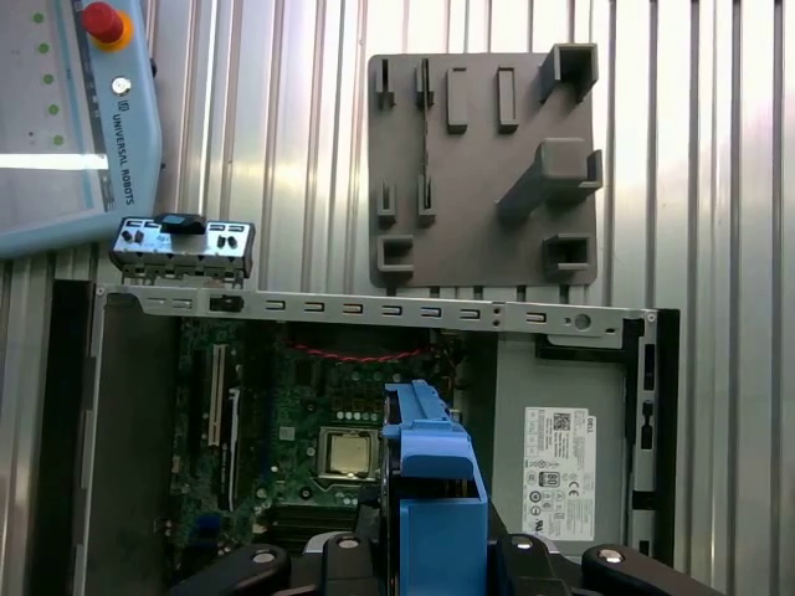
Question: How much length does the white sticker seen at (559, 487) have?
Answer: 7.7 centimetres

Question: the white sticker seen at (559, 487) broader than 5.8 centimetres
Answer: nope

